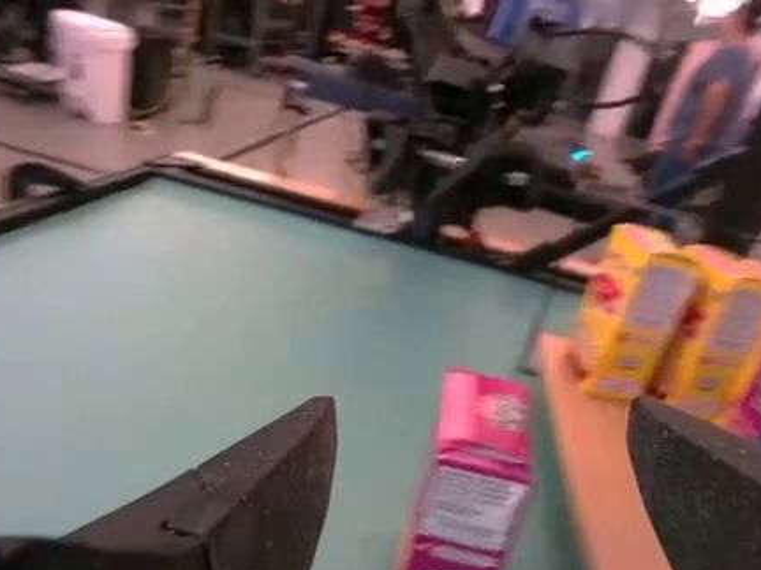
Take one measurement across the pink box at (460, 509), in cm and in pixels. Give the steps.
Physical size ≈ 4.4 cm
Edges: (417, 498), (523, 525)
Apparent size = √((523 − 417)² + (525 − 498)²) = 109 px
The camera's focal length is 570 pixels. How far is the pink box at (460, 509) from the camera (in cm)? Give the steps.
Depth = focal length × physical size ÷ apparent size = 570 × 4.4 ÷ 109 = 23.0 cm
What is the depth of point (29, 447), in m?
0.32
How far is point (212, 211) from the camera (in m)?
0.71
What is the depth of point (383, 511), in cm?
35.1
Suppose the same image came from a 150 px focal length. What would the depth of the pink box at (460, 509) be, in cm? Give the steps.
Depth = focal length × physical size ÷ apparent size = 150 × 4.4 ÷ 109 = 6.1 cm
